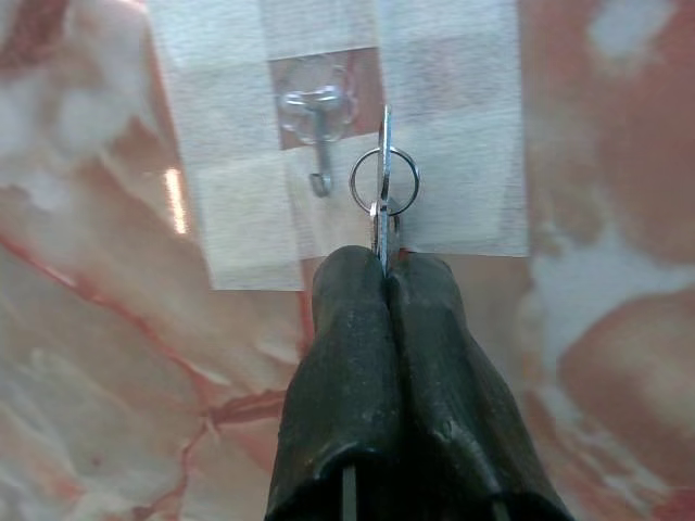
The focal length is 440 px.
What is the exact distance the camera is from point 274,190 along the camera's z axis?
126 millimetres

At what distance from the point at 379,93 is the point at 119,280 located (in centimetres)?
10.8

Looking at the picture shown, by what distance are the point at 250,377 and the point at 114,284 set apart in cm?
5.7

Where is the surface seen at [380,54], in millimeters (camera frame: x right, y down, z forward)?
(7, -50, 107)

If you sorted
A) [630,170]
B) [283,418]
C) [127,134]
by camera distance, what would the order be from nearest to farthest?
[283,418]
[630,170]
[127,134]

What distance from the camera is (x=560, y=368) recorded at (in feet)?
0.421

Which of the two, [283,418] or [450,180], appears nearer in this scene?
[283,418]

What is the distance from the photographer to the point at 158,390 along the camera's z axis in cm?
16.8

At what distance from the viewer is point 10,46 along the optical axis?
127 millimetres

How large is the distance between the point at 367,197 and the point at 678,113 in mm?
74

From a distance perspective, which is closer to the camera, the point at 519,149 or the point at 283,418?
the point at 283,418

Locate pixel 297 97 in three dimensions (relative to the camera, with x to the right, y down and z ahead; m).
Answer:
(-0.014, -0.042, 0.115)

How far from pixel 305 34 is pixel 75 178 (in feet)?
0.288

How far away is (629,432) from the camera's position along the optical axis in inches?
5.18

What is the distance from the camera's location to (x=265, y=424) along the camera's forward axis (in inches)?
6.40

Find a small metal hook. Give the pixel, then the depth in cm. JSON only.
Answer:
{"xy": [316, 113], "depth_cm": 11.5}

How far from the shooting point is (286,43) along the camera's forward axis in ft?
0.363

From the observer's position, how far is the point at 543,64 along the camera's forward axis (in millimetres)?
100
